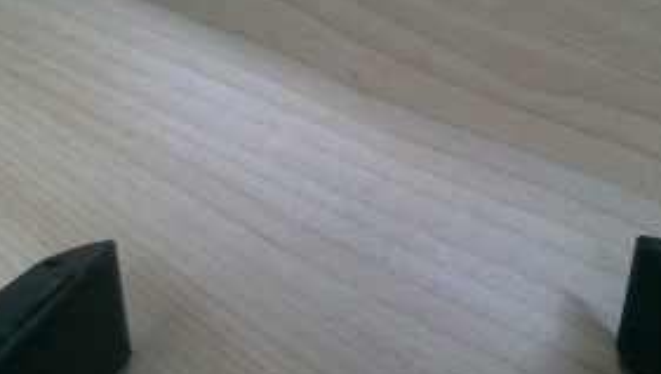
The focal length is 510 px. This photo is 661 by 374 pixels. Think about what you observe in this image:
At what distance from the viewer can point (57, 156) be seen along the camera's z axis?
0.118 meters

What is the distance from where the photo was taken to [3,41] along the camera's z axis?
0.136 meters

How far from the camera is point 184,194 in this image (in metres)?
0.113

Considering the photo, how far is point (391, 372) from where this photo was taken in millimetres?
94

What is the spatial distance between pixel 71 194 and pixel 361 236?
2.54 inches

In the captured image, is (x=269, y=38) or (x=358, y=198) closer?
(x=358, y=198)

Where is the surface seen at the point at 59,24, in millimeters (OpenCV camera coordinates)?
(-73, -43, 139)

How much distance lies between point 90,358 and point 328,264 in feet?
0.160

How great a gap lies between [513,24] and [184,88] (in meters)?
0.089

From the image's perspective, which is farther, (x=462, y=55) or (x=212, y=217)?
(x=462, y=55)

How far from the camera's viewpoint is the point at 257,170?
11.7 cm

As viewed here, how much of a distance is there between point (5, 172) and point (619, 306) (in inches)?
5.33

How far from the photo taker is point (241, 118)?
0.124 meters

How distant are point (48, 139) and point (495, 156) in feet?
0.342

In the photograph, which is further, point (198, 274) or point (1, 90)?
point (1, 90)

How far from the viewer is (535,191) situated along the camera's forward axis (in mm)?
114

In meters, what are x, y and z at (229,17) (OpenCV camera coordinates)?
(-0.027, -0.046, 0.141)

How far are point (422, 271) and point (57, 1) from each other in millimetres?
123

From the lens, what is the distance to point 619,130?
0.123 metres

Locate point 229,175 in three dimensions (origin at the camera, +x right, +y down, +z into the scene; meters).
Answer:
(-0.023, -0.003, 0.116)

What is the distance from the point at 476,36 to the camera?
0.138 meters
